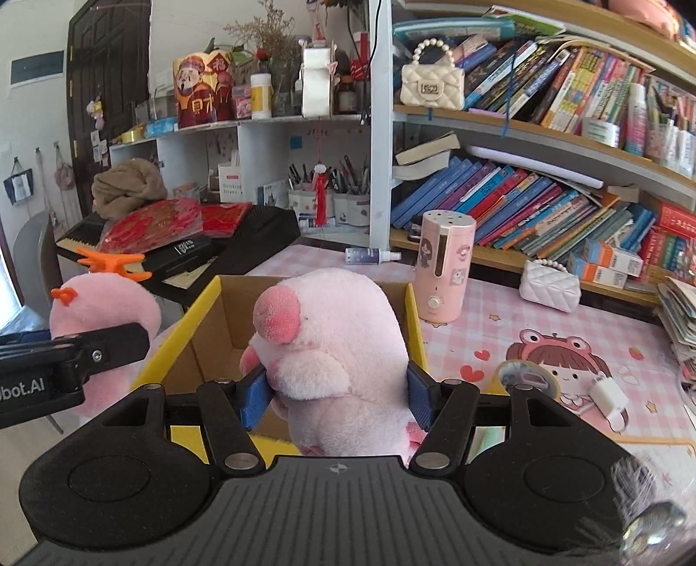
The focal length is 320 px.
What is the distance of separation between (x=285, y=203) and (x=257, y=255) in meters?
0.364

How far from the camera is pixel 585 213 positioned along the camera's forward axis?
21.08 inches

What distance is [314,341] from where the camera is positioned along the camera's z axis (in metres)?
0.113

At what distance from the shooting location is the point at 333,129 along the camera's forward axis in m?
0.908

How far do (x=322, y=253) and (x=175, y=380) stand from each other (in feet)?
1.665

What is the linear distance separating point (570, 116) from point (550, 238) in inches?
10.81

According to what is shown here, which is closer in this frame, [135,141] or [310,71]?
[310,71]

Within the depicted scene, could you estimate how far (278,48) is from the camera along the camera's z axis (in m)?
0.676

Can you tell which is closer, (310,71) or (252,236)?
(310,71)

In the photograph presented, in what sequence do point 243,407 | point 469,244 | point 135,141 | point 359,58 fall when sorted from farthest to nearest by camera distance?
point 135,141, point 359,58, point 469,244, point 243,407

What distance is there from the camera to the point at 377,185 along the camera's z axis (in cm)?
63.7

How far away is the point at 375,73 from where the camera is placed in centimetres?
52.1

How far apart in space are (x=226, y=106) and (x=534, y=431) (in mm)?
1004

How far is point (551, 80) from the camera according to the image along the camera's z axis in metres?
0.448

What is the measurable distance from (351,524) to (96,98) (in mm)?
2254

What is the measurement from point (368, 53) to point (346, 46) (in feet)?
0.395

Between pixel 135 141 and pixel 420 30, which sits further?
pixel 135 141

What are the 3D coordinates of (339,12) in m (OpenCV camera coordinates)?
(0.007, -0.746, 0.640)

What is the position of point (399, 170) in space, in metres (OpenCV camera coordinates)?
(0.130, -0.250, 0.640)

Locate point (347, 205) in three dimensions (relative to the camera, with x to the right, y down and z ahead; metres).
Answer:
(0.029, -0.226, 0.853)

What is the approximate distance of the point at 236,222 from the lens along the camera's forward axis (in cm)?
74.4

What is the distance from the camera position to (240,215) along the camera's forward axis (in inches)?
30.30

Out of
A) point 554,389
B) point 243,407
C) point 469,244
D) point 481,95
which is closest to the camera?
point 243,407
